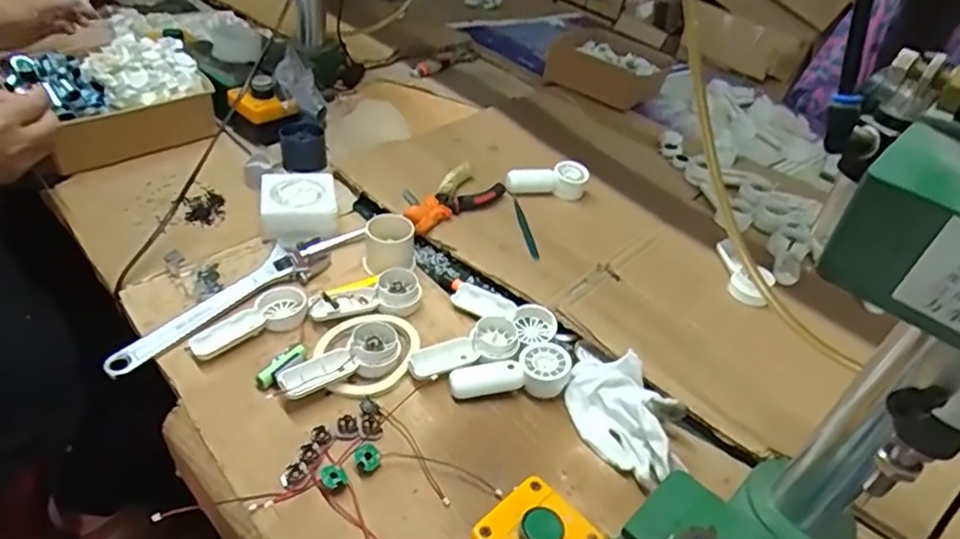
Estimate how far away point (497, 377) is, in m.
0.55
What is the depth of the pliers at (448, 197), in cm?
75.5
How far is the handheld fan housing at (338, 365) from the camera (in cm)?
55.6
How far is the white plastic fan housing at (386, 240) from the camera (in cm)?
66.2
